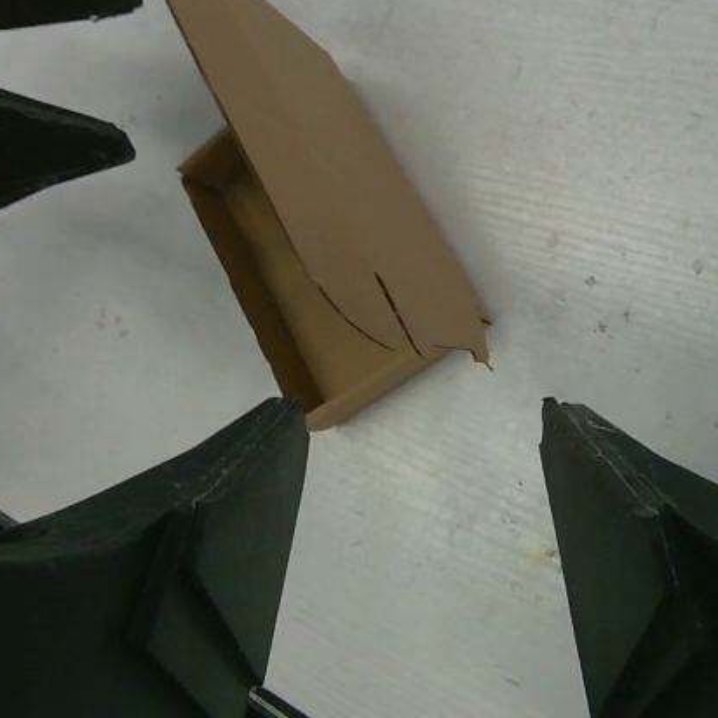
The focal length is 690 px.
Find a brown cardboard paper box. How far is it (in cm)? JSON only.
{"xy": [318, 190], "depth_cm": 18.8}
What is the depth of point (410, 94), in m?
0.29
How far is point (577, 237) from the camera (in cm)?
25.9
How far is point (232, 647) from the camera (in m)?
0.10
